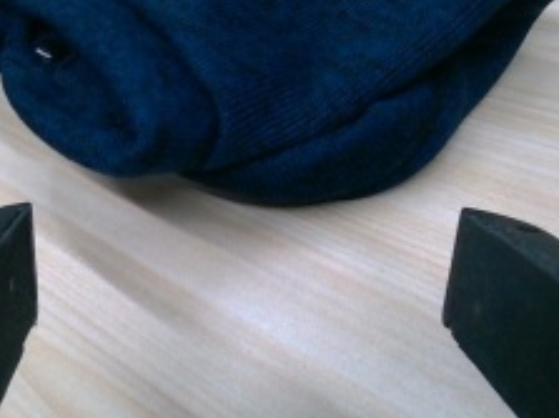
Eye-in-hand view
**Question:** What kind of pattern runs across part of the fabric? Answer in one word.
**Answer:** ribbed

**Question:** Can you see whether the surface at 3,414 or the garment at pixel 284,43 is farther from the camera?
**Answer:** The garment at pixel 284,43.

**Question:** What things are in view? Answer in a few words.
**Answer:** folded blue cloth, two dark gripper fingers, pale surface

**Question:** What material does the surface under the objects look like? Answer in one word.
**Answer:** wood

**Question:** Can you tell how far the surface at 171,341 is from the camera?
**Answer:** Approximately 145 millimetres.

